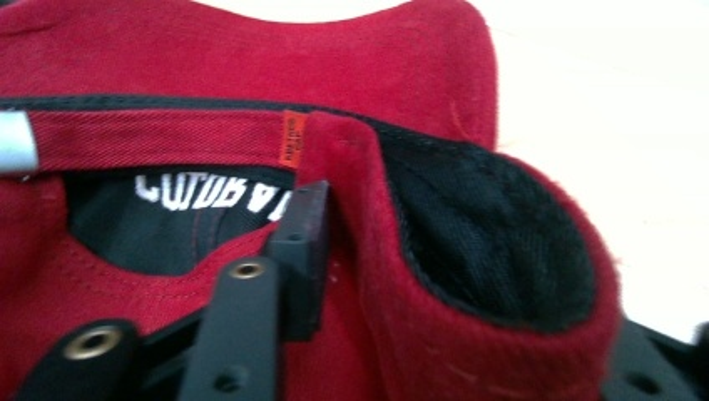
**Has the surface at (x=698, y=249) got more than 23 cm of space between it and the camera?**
no

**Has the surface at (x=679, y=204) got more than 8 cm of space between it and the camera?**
yes

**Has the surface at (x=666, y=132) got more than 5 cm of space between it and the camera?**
yes

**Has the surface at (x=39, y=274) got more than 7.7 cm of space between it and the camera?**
yes

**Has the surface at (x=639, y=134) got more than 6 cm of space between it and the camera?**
yes

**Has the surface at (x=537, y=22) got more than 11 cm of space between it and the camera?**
yes

